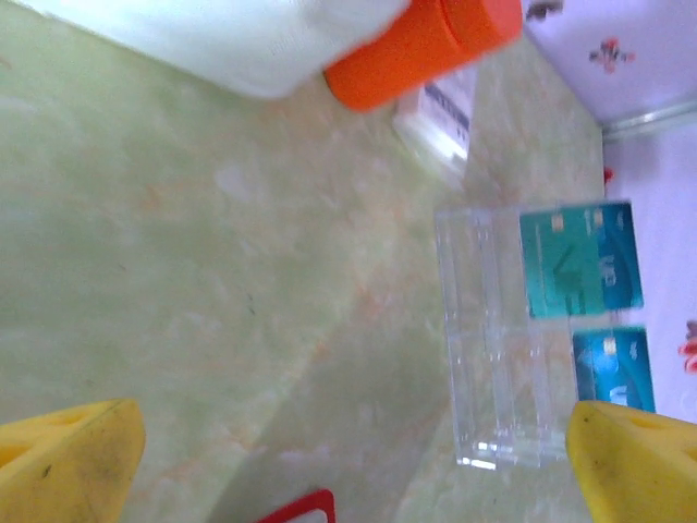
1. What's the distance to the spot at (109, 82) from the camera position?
18.5 centimeters
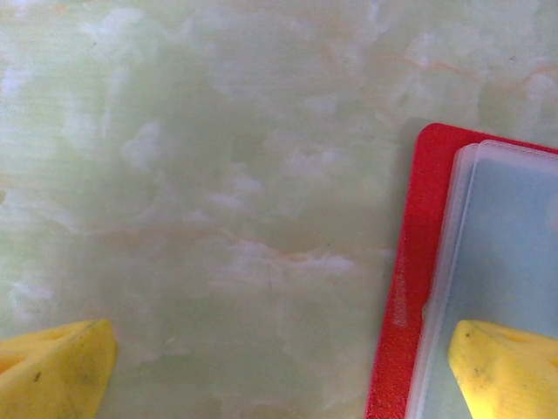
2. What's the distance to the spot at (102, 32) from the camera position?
10.5 centimeters
